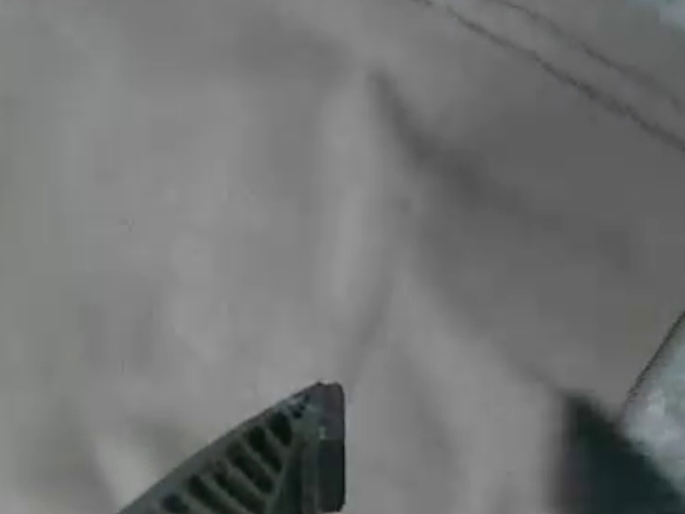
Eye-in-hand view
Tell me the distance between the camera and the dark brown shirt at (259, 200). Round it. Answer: 20 cm
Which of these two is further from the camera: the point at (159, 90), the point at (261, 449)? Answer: the point at (159, 90)
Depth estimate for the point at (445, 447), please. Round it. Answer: 19 cm
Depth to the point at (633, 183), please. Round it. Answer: 18 cm
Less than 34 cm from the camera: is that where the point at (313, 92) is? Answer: yes
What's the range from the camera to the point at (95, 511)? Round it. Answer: 21 cm
